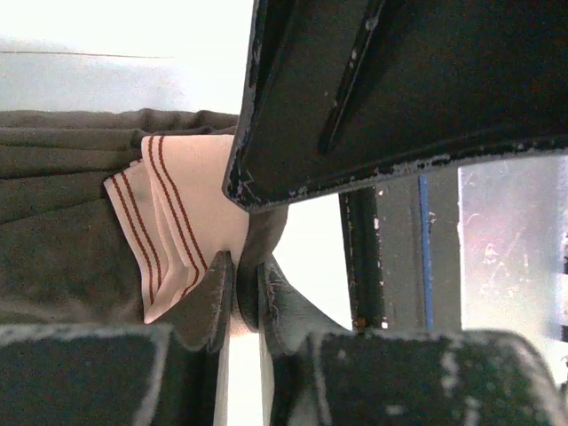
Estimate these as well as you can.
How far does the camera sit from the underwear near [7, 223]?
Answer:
11.3 cm
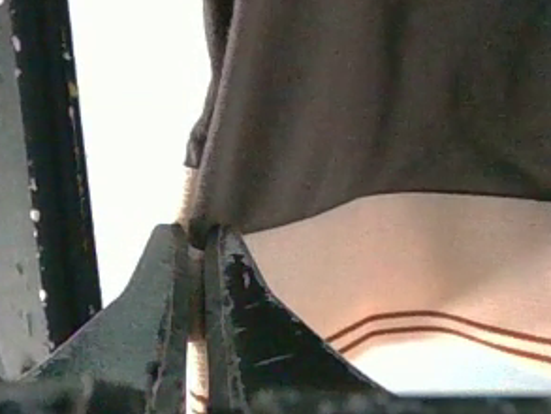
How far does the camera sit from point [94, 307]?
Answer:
30.6 cm
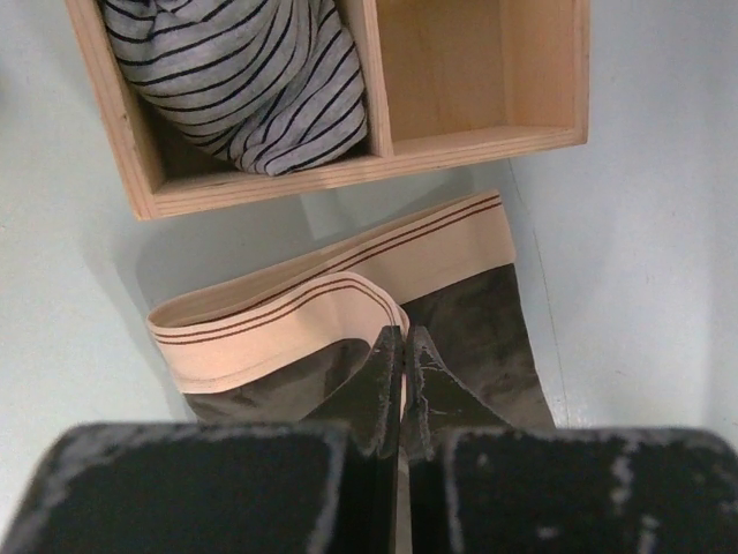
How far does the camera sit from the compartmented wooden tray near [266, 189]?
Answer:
15.7 cm
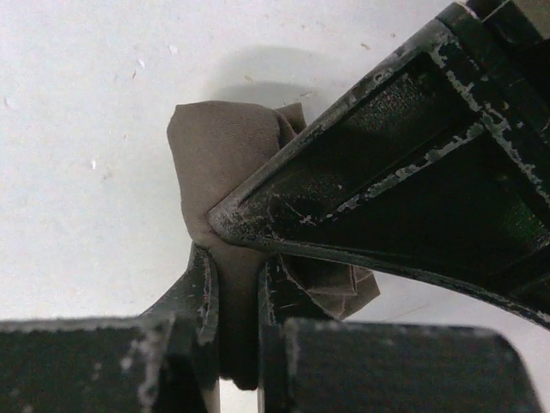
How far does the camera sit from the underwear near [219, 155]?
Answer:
11.9 cm
